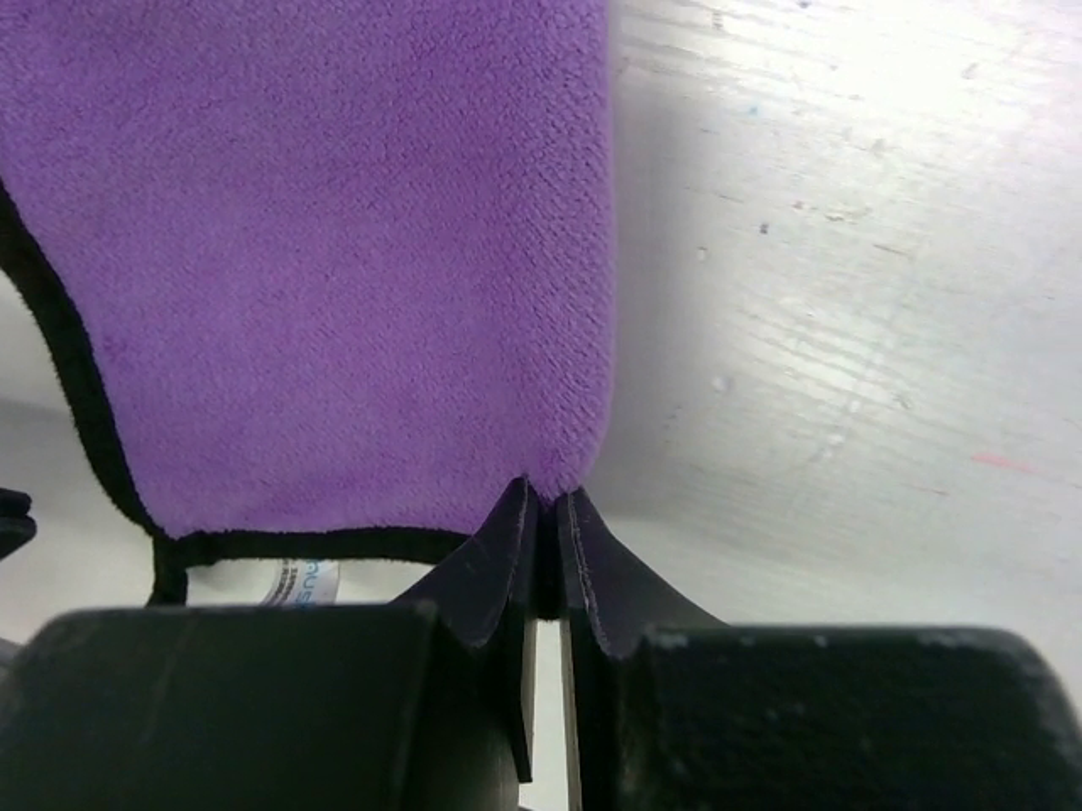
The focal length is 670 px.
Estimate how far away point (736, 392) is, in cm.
16.0
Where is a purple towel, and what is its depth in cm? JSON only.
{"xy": [316, 218], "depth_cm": 14.5}
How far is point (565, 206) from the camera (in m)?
0.132
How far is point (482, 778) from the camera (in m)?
0.060
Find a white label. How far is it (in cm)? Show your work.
Pixel: (306, 582)
Edges: (274, 582), (338, 582)
Size in pixels = 338 - 274 = 64 px
True size ≈ 2.0 cm
Distance from the camera = focal length * true size / size in pixels = 670 * 2.0 / 64 = 20.9 cm
